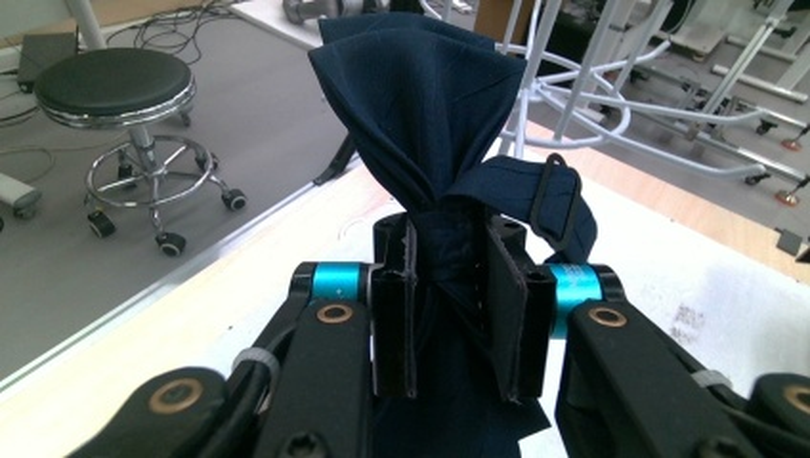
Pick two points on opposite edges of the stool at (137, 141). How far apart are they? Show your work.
Physical size: about 52.1 cm
Edge pixels: (98, 50), (183, 248)
Apparent size = sqrt((183 - 98)^2 + (248 - 50)^2) = 215 px
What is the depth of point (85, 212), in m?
1.187
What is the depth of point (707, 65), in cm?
252.8
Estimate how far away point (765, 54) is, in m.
2.798
